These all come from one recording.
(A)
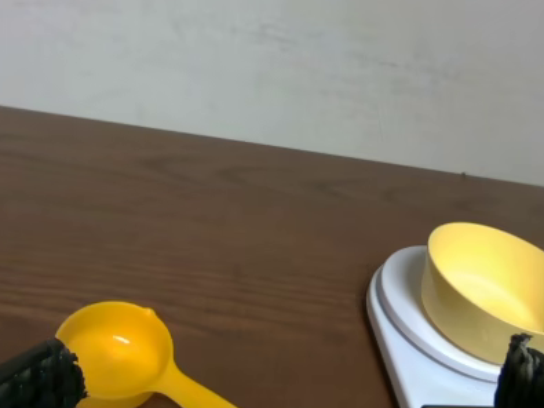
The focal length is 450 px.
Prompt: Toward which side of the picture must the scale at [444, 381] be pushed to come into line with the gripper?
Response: left

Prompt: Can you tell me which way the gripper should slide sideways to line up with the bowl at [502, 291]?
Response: right

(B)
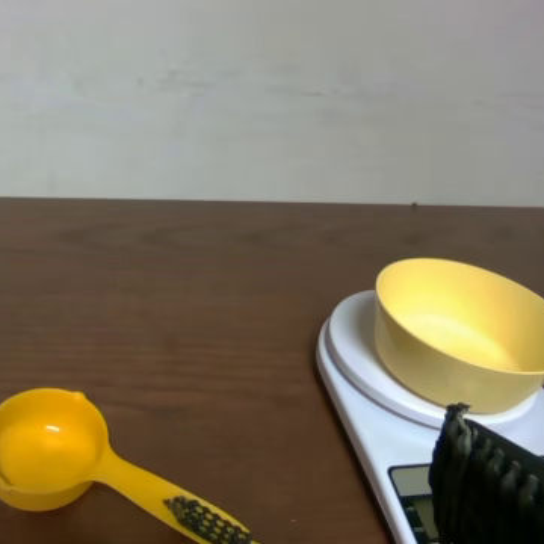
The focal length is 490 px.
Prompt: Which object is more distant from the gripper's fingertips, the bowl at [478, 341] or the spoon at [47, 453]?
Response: bowl

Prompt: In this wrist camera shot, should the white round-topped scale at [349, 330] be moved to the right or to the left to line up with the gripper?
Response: left

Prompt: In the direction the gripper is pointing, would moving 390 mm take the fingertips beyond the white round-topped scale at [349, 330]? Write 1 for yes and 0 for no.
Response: 1

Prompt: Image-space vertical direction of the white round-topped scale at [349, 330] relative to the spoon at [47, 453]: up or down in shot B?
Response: up

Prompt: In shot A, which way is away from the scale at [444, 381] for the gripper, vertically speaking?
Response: up

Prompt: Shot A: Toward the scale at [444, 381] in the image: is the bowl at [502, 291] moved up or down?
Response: down

